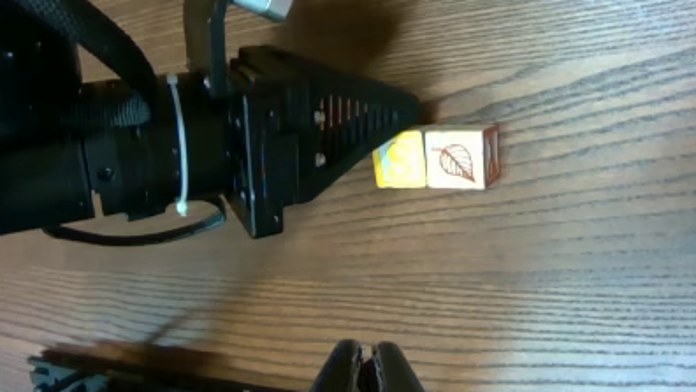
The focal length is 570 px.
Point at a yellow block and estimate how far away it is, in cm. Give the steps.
Position in the image: (398, 157)
Endpoints: (399, 134), (399, 187)
Apparent size = 187 - 134 = 53 px
Actual size: about 2.8 cm
Distance from the camera = focal length * actual size / apparent size = 570 * 2.8 / 53 = 30.1 cm
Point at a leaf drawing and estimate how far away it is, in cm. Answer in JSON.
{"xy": [457, 164], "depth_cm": 28.8}
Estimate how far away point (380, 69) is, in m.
0.335
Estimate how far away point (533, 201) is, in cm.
30.4
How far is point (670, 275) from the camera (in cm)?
27.7
